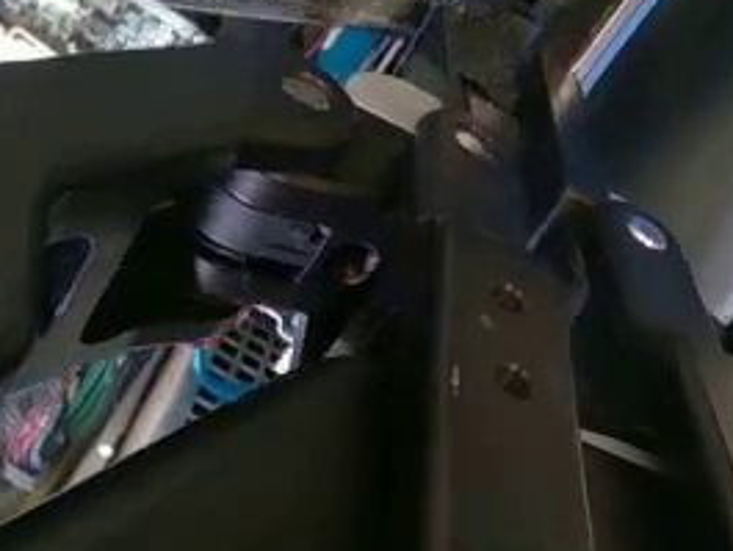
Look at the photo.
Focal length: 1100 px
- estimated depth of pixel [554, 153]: 12.6 cm
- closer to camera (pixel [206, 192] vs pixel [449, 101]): Pixel [206, 192]
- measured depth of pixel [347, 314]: 11.6 cm
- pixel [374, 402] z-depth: 8.9 cm
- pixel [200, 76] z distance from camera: 10.6 cm
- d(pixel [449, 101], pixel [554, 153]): 1.5 cm
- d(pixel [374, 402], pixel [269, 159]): 2.8 cm
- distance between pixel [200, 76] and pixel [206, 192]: 1.2 cm
